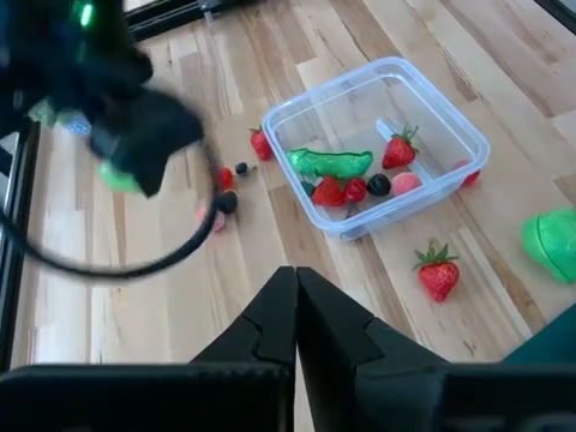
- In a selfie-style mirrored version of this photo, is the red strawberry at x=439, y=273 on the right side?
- no
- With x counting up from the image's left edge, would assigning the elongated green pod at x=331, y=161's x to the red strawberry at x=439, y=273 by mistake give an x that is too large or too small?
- too small
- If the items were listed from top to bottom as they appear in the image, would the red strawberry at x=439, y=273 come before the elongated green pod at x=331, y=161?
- no
